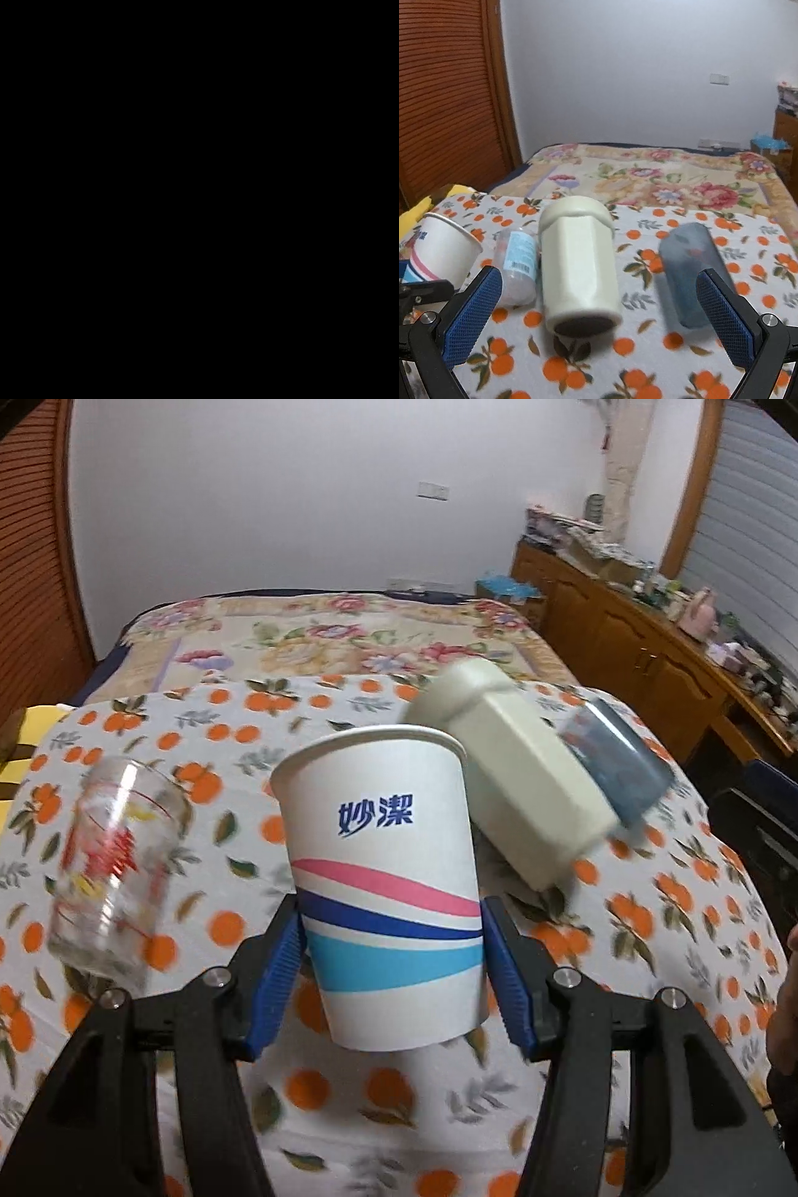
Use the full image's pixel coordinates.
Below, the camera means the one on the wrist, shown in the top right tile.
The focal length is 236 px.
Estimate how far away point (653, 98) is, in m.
1.868
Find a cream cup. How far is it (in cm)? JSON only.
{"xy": [581, 265], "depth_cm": 19.7}
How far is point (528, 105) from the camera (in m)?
2.130
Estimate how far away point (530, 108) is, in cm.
214.9
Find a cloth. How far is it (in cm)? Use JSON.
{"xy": [605, 376], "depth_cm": 17.0}
